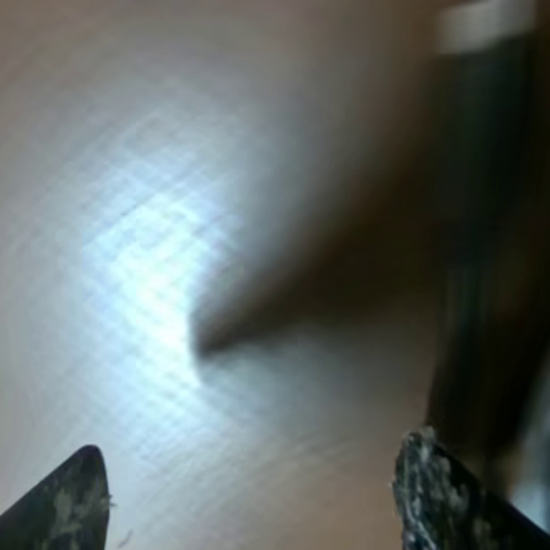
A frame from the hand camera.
How far must the jaws travel forward to reach the level of the blurred black plug located at <480, 185>? Round it. Tell me briefly.
Something like 1 cm.

Operator check: the blurred black plug located at <480, 185> left or right of TCP? Tell me briefly.
Pretty sure it's right.

How far above or below the gripper's pointing line does the blurred black plug located at <480, 185> sit in the in-hand camera? Round it. Tell me briefly.
5 cm up relative to the gripper axis.

